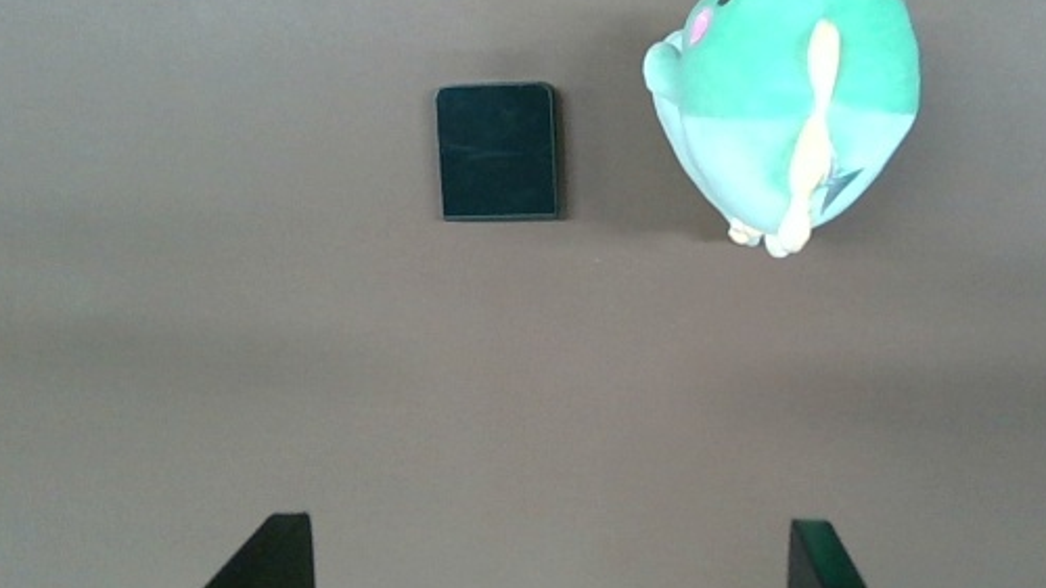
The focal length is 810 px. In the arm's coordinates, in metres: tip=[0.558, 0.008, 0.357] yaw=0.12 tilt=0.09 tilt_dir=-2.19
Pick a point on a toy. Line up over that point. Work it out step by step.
Toy: pixel (785, 84)
Where the gripper would land: (621, 236)
Offset right in the picture ~ 0.072 m
Offset up in the picture ~ 0.092 m
Picture right, in the arm's axes = (cos(yaw), sin(yaw)) = (cos(0.12), sin(0.12)) = (0.993, 0.120)
Picture up, in the arm's axes = (-sin(yaw), cos(yaw)) = (-0.120, 0.993)
Move = offset right * picture right + offset up * picture up = 0.072 * (0.993, 0.120) + 0.092 * (-0.120, 0.993) = (0.060, 0.100) m
New position = tip + move = (0.558, 0.008) + (0.060, 0.100) = (0.618, 0.108) m
Length of the move = sqrt(0.060**2 + 0.100**2) = 0.117 m
Lined up to begin with (within 0.02 m)? 0.117 >= 0.02, so no
